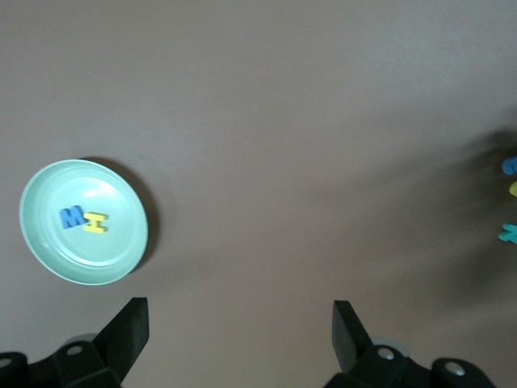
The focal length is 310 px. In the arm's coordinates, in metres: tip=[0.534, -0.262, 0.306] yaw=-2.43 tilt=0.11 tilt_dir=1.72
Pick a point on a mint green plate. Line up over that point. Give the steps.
Mint green plate: pixel (81, 256)
Spot straight below the gripper: (266, 200)
Error right in the image ≈ -0.302 m
Error up in the image ≈ -0.090 m
Image right, in the arm's axes = (cos(yaw), sin(yaw)) = (cos(-2.43), sin(-2.43)) = (-0.757, -0.653)
Image up, in the arm's axes = (-sin(yaw), cos(yaw)) = (0.653, -0.757)
Move = error right × image right + error up × image up = -0.302 × (-0.757, -0.653) + (-0.090) × (0.653, -0.757) = (0.170, 0.265) m
New position = tip + move = (0.534, -0.262) + (0.170, 0.265) = (0.704, 0.003) m
Length of the move = √(0.170² + 0.265²) = 0.315 m
Lined up already (within 0.02 m)? 0.315 ≥ 0.02, so no
